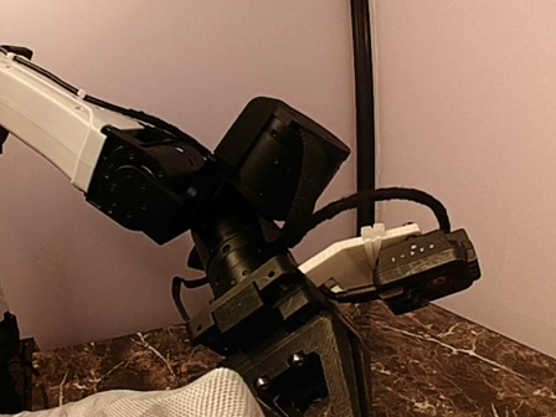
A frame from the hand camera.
Of pixel (139, 274) and pixel (366, 149), the lower depth value goes to pixel (139, 274).
From the look of it, pixel (454, 334) is sixty-five centimetres from the camera.
The estimated depth of pixel (538, 253) from the camera is fifty-nine centimetres.
Looking through the camera, pixel (363, 46) is about eighty-eight centimetres away.
